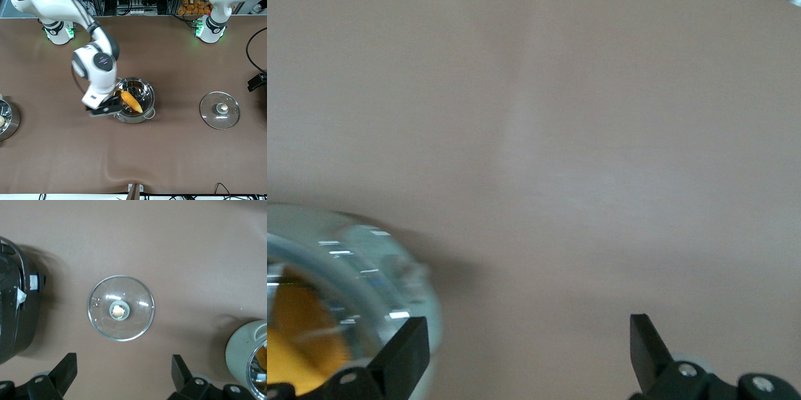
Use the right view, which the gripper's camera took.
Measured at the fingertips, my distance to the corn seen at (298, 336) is 7 in.
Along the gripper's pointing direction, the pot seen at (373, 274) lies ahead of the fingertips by 3 in.
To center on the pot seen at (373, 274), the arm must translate left.
